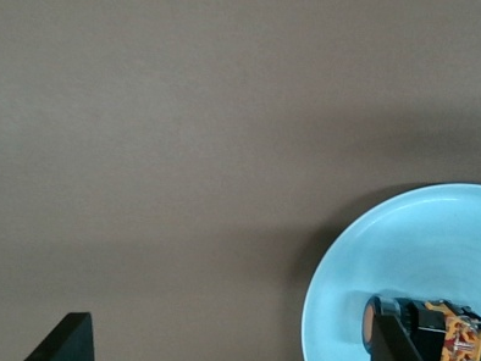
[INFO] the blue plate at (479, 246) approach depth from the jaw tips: 12.9 cm
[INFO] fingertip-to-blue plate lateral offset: Right by 14.5 cm
